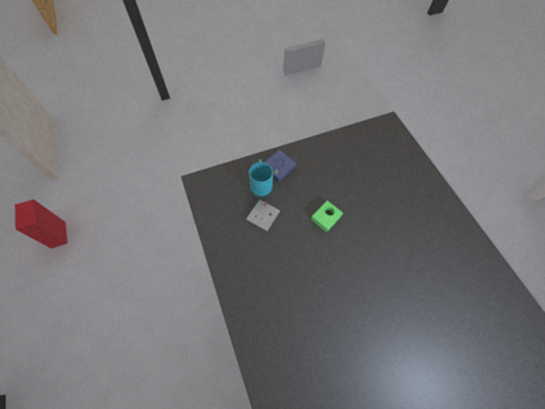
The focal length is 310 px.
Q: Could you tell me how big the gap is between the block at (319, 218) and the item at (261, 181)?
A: 7 inches
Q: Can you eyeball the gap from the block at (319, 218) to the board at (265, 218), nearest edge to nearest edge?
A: 4 inches
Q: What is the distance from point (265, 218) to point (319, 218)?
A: 7 inches
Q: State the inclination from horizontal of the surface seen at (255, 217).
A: 1 deg
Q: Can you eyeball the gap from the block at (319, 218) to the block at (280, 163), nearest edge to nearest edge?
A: 7 inches
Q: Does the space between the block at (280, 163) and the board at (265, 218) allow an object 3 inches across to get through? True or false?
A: true
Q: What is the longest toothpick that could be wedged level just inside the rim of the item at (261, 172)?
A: 3 inches
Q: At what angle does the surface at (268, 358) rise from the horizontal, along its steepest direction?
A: 0 deg
